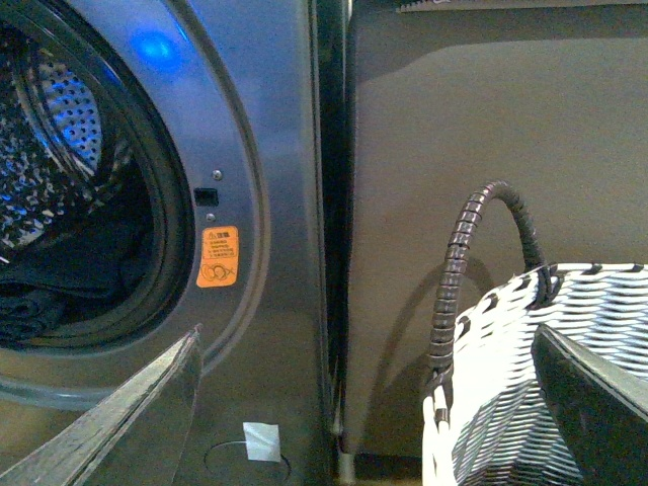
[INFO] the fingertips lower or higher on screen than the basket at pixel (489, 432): higher
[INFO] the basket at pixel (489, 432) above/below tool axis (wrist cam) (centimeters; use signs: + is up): -27
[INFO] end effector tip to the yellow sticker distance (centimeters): 26
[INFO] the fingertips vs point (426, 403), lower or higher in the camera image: higher
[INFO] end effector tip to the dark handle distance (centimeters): 11
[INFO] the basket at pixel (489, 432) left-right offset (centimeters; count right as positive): +15
